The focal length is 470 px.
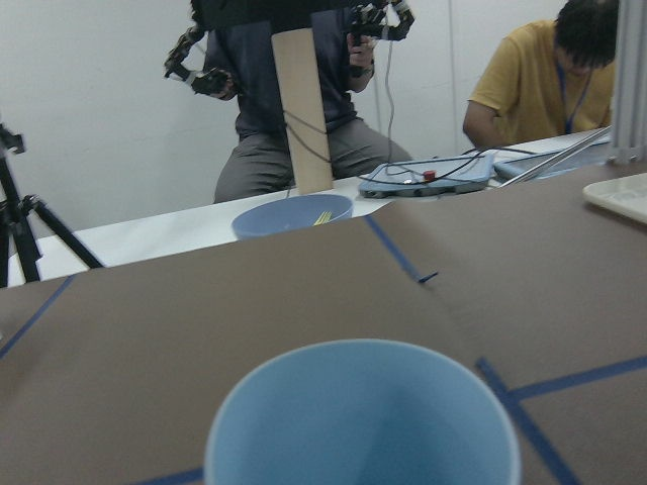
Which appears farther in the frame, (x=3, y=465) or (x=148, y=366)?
(x=148, y=366)

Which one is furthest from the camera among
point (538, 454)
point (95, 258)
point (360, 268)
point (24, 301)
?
point (95, 258)

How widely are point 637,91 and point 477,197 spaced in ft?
0.834

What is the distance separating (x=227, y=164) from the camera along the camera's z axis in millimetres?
1466

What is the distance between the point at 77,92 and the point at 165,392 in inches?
89.61

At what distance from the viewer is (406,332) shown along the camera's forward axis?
1.210 ft

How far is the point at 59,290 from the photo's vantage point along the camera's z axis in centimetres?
57.9

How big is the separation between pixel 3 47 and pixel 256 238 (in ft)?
7.051

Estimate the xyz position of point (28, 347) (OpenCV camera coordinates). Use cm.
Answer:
(-28.4, 9.8, 45.1)

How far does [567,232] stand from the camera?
1.615 feet

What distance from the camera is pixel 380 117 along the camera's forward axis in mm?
2505

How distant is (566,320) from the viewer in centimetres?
34.8

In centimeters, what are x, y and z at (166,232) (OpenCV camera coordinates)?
(-37.4, -2.9, 111.5)

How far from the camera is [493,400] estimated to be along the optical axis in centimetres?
17.3

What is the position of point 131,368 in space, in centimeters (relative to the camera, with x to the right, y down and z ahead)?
(-15.8, 10.1, 38.6)

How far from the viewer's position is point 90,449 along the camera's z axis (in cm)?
30.3

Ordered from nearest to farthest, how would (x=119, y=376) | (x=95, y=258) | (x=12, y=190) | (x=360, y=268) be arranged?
(x=119, y=376)
(x=360, y=268)
(x=12, y=190)
(x=95, y=258)

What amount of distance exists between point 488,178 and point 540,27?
0.755 meters

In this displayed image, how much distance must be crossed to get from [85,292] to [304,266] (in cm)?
26.8

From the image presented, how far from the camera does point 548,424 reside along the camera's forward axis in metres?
0.260

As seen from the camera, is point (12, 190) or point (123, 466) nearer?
point (123, 466)

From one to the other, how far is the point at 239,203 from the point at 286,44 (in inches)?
16.37
